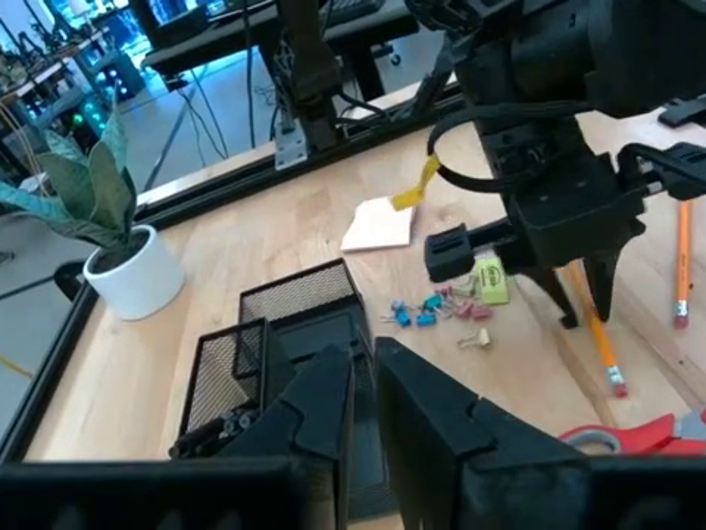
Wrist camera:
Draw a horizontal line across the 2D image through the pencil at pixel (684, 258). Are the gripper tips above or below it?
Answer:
Below.
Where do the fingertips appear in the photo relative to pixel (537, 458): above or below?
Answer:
Above.
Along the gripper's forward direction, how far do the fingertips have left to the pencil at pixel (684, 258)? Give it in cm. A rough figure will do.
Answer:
23 centimetres.
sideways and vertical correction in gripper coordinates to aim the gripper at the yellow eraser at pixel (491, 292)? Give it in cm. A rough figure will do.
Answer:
Right: 14 centimetres / down: 10 centimetres.
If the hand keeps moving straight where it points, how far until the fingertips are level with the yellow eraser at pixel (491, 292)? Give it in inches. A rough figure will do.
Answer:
10 inches.
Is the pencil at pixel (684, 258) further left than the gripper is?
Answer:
No.
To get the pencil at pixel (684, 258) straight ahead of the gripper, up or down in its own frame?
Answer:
Down.
